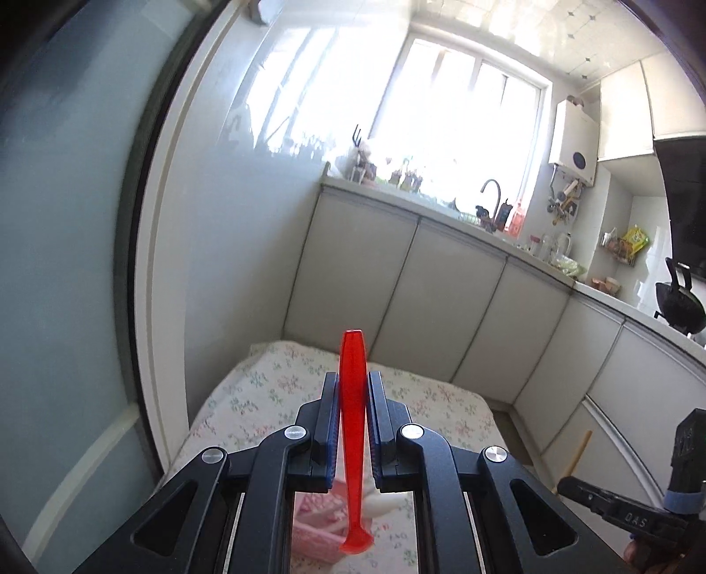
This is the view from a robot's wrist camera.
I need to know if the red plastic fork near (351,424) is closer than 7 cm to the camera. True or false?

false

